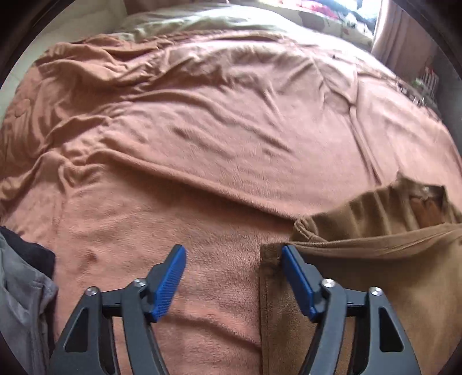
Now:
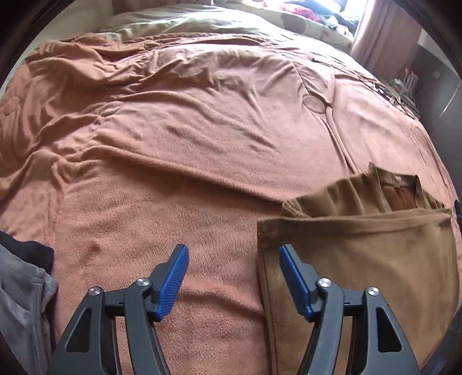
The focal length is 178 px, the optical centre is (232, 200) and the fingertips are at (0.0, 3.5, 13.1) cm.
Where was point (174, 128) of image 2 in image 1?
[181, 130]
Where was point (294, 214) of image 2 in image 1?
[307, 236]
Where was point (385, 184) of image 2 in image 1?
[412, 196]
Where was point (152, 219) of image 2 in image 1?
[149, 232]
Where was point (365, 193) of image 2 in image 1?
[392, 208]
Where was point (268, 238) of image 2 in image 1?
[272, 264]
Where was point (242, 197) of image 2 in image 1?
[249, 212]
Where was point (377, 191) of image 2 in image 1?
[404, 206]
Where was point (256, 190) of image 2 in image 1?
[266, 204]
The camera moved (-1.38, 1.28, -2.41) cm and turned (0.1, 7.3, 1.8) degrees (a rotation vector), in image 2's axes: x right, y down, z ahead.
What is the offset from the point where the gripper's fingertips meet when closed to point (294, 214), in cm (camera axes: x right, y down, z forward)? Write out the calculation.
In image 1: (307, 236)
Lens distortion: small
Corrected for the turn = (307, 236) rotated by (-0.1, -7.3, -1.8) degrees = (283, 233)
Shift in y = 233 - 214 = 19 px
Pixels from centre = 233 - 200 = 33 px
Depth = (focal length * move down - pixels from centre * move ahead) / shift = (178 * 1.28 - 33 * (-2.41)) / 19 = (227.84 - (-79.53)) / 19 = 307.37 / 19 = 16.2 cm
Right of the camera ≈ 6.0 cm
Down from the camera ≈ 1.3 cm
From the fingertips = (right, down, depth) - fingertips = (6.0, 1.3, 16.2) - (0.0, 3.5, 13.1) = (6.0, -2.2, 3.1) cm
Between the fingers? no
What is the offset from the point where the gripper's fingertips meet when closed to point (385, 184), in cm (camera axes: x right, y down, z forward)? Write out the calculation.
In image 1: (412, 196)
Lens distortion: too large to triangulate
Depth by eye ≈ 20.5 cm
Right of the camera ≈ 24.4 cm
Down from the camera ≈ -2.6 cm
From the fingertips = (right, down, depth) - fingertips = (24.4, -2.6, 20.5) - (0.0, 3.5, 13.1) = (24.4, -6.1, 7.4) cm
Between the fingers? no
